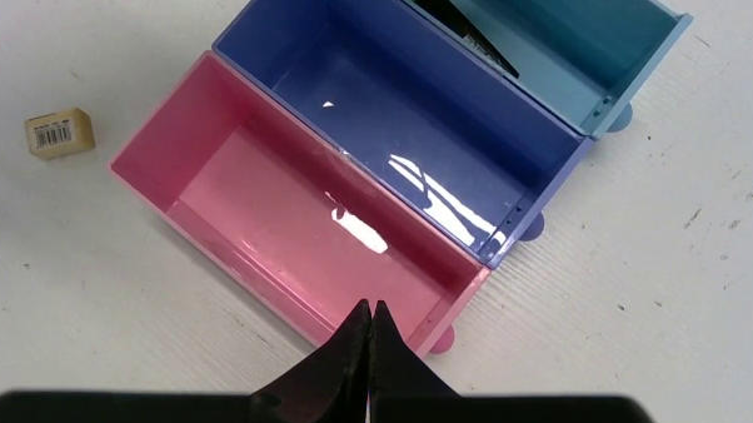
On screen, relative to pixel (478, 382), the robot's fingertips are higher.
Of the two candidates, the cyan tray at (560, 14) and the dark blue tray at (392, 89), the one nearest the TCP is the dark blue tray.
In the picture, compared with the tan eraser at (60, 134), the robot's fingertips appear lower.
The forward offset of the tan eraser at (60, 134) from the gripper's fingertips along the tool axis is 6.1 inches.
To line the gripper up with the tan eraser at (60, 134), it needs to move 7.5 inches left.
